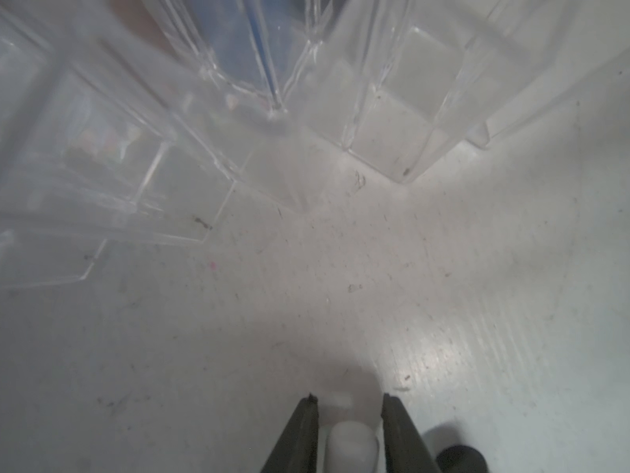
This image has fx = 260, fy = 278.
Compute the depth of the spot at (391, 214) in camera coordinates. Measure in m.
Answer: It's about 0.102m away.
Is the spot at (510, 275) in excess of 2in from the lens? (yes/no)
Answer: yes
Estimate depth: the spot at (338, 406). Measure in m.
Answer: Somewhere near 0.097m.
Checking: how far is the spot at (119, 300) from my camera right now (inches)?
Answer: Around 3.9in.
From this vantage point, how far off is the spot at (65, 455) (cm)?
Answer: About 9.7cm from the camera.
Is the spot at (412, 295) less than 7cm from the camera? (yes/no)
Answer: no
